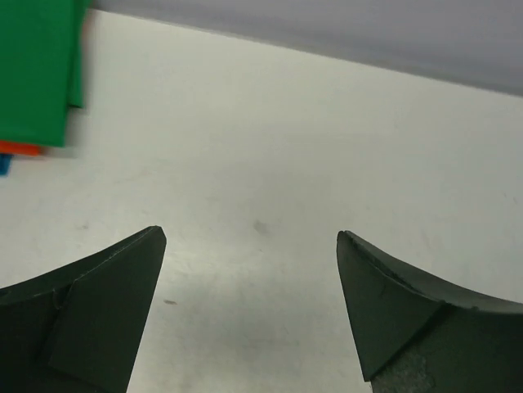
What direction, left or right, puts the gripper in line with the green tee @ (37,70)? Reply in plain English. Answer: From what I can see, left.
